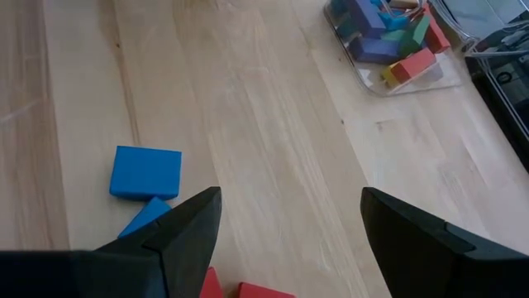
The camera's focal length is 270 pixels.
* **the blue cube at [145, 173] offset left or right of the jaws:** Left 8.4 cm.
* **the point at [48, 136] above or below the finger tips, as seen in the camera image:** Above.
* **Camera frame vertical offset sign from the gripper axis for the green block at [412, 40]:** Up.
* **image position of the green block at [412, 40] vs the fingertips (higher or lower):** Higher.
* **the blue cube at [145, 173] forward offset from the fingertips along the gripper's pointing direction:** 5.0 cm.
